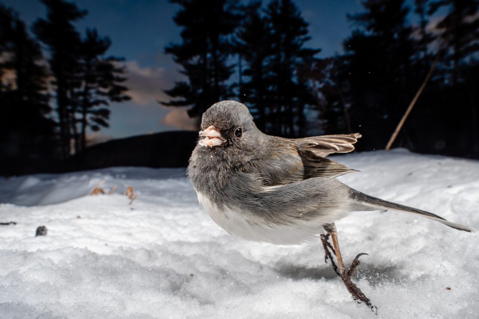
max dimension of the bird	14.0cm
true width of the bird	5.5cm
